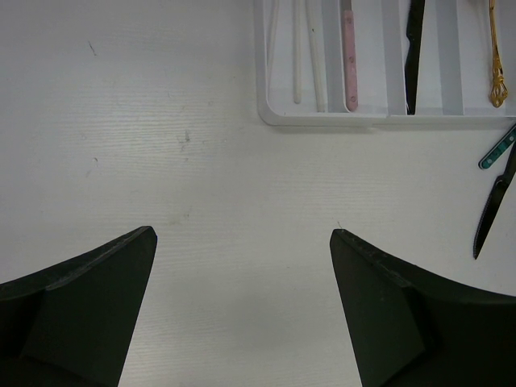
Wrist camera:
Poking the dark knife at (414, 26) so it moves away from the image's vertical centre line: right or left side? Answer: left
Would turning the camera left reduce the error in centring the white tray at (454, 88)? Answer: no
